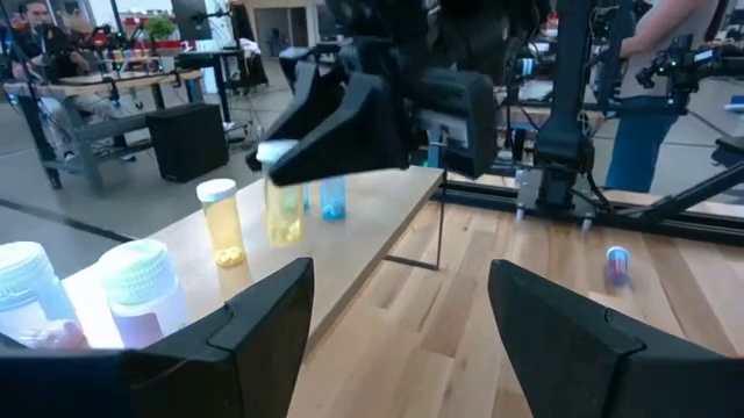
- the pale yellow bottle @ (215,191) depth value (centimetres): 26.6
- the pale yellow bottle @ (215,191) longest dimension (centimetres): 6.6
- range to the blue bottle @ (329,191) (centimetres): 34.8
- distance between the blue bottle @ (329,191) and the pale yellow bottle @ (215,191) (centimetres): 10.8
